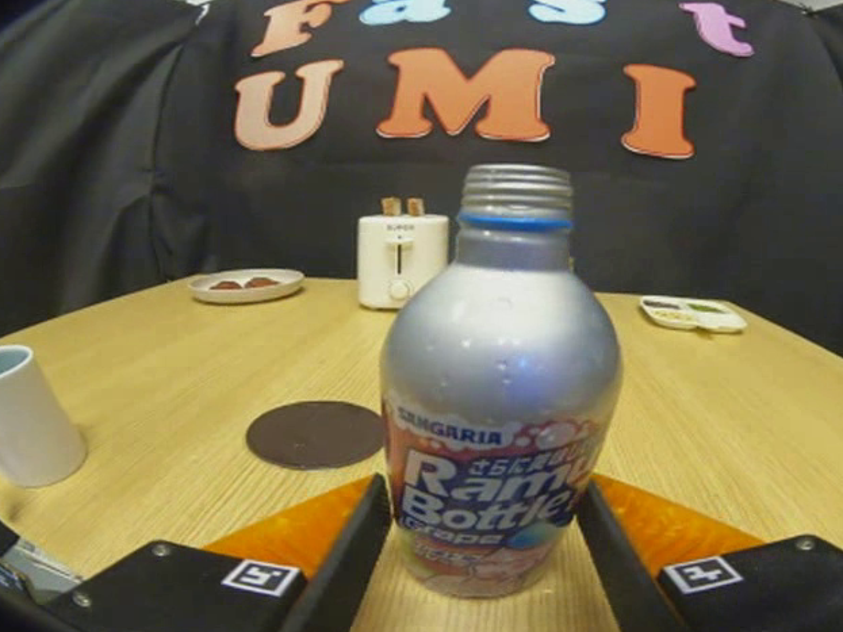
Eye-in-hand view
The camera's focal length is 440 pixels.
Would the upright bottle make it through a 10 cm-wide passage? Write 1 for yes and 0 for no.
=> 1
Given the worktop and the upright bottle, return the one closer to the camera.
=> the upright bottle
